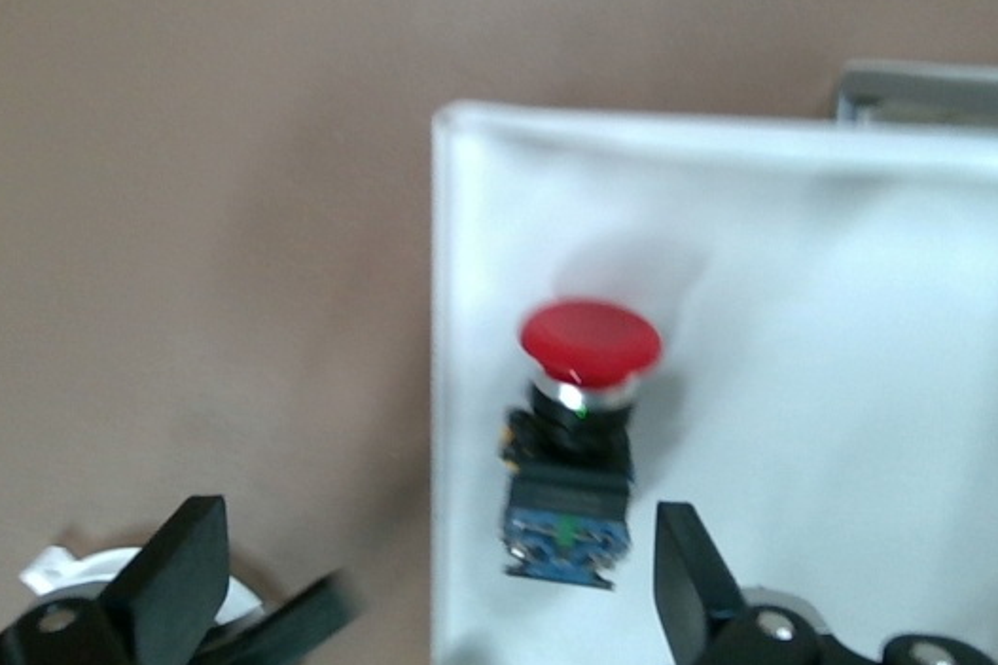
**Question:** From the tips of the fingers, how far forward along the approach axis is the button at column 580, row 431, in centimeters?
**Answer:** Around 4.4 cm forward.

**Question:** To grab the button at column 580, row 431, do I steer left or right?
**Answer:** The answer is right.

